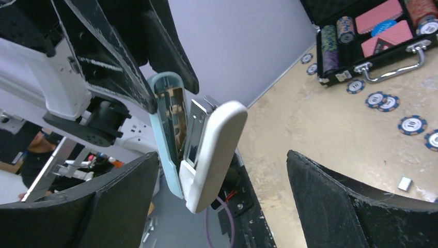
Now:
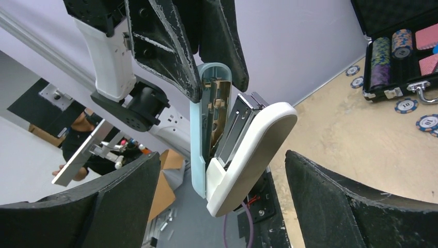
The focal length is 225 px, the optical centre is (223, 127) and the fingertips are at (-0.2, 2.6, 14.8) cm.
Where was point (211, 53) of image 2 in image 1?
[159, 63]
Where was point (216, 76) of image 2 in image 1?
[168, 84]
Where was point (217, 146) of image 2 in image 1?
[183, 149]
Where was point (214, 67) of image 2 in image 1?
[164, 77]
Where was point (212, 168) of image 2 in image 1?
[184, 170]
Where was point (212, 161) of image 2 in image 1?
[182, 163]
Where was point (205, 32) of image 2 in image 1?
[149, 44]
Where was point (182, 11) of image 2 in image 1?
[122, 27]
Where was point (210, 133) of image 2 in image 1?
[174, 138]
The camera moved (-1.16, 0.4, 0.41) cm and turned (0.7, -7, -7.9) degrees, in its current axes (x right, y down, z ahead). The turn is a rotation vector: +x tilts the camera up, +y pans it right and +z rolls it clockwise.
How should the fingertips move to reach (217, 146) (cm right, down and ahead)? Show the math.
Same point in image 1: (183, 149)
Lens distortion: small
Without the rotation = (183, 149) rotated by (-0.7, 7, 7.9) degrees = (208, 148)
Shift in x = 208 - 217 = -9 px, too small to triangulate
Depth: about 15.6 cm
Right of the camera = (x - centre x) * depth / focal length = (217 - 223) * 15.6 / 225 = -0.4 cm
Down from the camera = (y - centre y) * depth / focal length = (146 - 127) * 15.6 / 225 = 1.3 cm
From the fingertips = (right, down, depth) - fingertips = (-0.4, 1.3, 15.6) - (-0.2, 2.6, 14.8) = (-0.2, -1.3, 0.8) cm
Between the fingers? maybe
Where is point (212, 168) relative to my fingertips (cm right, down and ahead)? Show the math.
Same point in image 1: (184, 170)
Lens distortion: small
Without the rotation = (184, 170) rotated by (-0.7, 7, 7.9) degrees = (206, 168)
Shift in x = 206 - 212 = -6 px, too small to triangulate
Depth: about 14.9 cm
Right of the camera = (x - centre x) * depth / focal length = (212 - 223) * 14.9 / 225 = -0.7 cm
Down from the camera = (y - centre y) * depth / focal length = (168 - 127) * 14.9 / 225 = 2.7 cm
From the fingertips = (right, down, depth) - fingertips = (-0.7, 2.7, 14.9) - (-0.2, 2.6, 14.8) = (-0.5, 0.1, 0.1) cm
Between the fingers? yes
